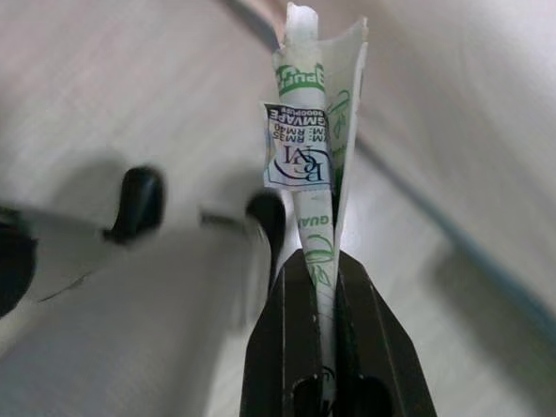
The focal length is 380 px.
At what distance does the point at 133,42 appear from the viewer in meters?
0.589

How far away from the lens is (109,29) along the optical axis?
58.8 centimetres

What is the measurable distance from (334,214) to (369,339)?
0.095ft

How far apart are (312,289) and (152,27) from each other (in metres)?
0.619

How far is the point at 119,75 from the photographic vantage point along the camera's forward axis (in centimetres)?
59.3

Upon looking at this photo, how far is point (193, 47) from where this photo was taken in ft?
1.922

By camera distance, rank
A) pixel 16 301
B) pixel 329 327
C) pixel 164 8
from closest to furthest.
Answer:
pixel 329 327 < pixel 16 301 < pixel 164 8

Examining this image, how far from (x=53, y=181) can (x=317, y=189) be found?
636 mm

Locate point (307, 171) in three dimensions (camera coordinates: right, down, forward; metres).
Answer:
(0.007, -0.008, 0.085)

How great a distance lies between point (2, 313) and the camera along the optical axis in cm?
28.3

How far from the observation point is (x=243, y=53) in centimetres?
58.5

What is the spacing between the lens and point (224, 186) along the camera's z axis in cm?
59.7

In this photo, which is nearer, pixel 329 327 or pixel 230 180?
pixel 329 327

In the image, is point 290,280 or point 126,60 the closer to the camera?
point 290,280

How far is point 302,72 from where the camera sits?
9.3 cm

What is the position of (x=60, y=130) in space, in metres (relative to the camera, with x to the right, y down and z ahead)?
(-0.343, -0.124, 0.606)

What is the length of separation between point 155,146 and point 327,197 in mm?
565

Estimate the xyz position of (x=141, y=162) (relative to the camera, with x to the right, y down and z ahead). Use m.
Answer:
(-0.215, -0.072, 0.605)

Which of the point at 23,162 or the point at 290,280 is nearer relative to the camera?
the point at 290,280

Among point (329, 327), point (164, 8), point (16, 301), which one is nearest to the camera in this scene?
point (329, 327)

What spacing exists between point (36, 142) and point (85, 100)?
105 mm

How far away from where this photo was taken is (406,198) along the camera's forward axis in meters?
0.579

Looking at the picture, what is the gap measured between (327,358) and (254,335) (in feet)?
0.052
